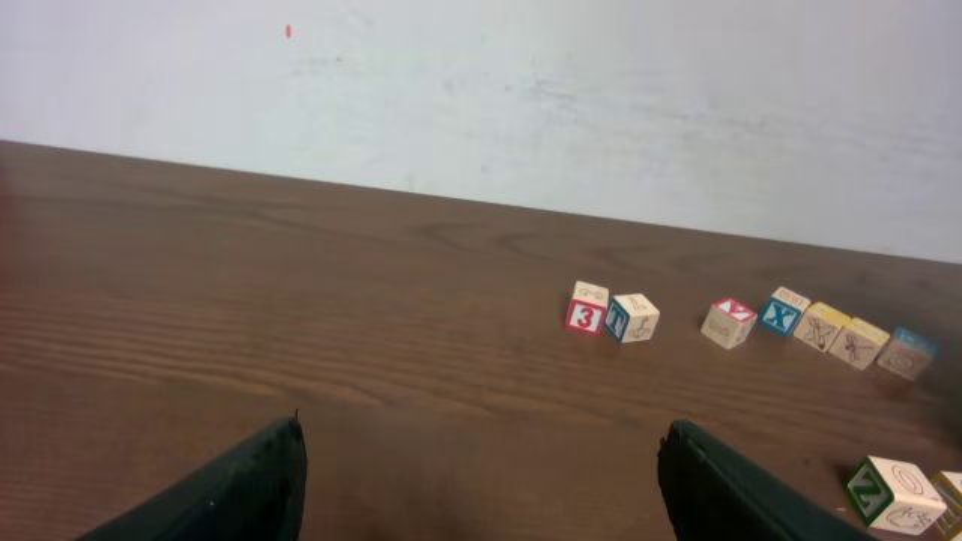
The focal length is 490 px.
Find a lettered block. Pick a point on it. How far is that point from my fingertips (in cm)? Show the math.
Where the fingertips would meet: pixel (479, 444), depth ≈ 9.5 cm
Lettered block: pixel (633, 313), depth ≈ 39.4 cm
Forward = object depth − fingertip depth = 39.4 − 9.5 = 29.9 cm
Right of the fingertips ≈ 12.1 cm
Down from the fingertips ≈ 0.0 cm
Total distance = √(forward² + right² + down²) = √(29.9² + 12.1² + 0.0²) = 32.3 cm
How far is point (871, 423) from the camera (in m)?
0.367
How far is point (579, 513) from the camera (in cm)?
26.9
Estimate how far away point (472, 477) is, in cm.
27.9
